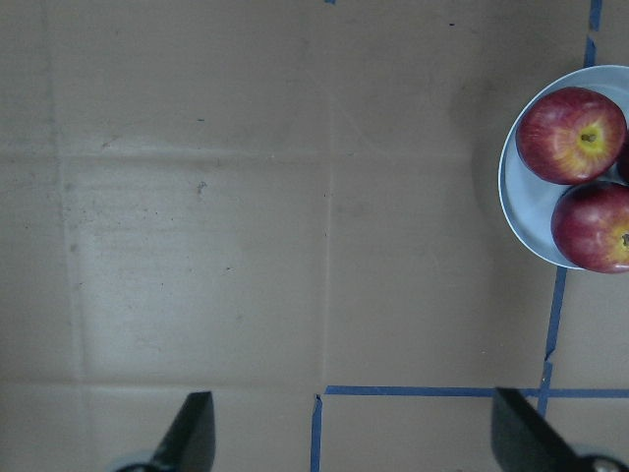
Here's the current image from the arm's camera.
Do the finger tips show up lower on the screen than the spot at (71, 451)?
no
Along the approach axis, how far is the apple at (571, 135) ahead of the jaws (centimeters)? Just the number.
21
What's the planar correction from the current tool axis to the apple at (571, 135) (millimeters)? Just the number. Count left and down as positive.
-184, -116
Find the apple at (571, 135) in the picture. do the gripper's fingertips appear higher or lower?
lower
